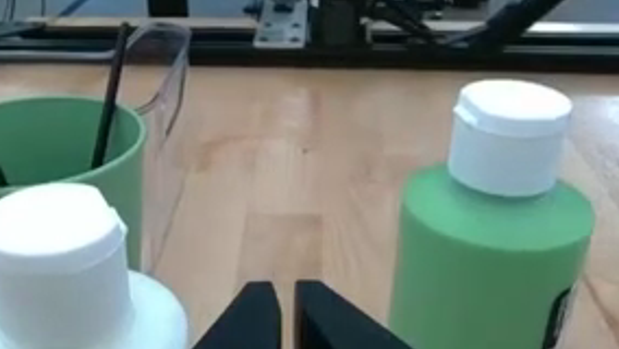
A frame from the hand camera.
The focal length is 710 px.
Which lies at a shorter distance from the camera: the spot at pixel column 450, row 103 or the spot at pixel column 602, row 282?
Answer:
spot at pixel column 602, row 282
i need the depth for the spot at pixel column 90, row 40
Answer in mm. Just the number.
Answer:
725
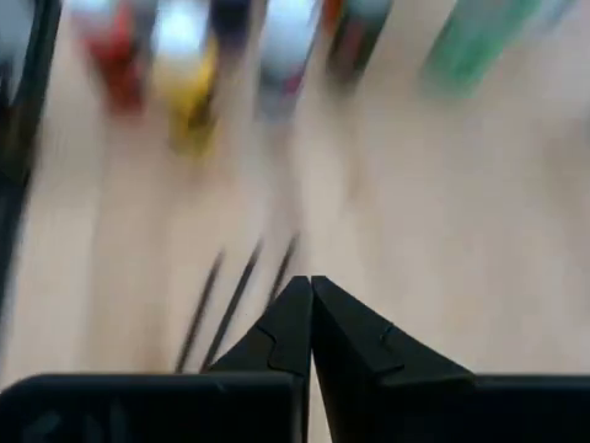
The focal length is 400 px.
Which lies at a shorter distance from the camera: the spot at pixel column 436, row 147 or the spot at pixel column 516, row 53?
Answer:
spot at pixel column 436, row 147
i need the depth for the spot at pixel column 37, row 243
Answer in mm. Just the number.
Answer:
243
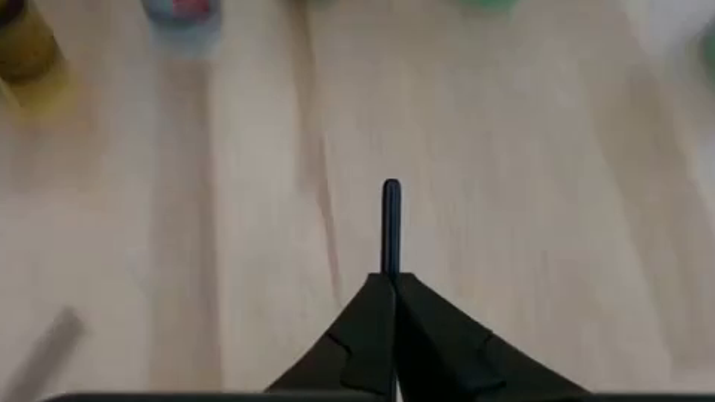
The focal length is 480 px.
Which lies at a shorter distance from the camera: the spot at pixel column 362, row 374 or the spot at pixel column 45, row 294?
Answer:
spot at pixel column 362, row 374
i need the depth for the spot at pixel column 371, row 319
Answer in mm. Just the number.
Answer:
80
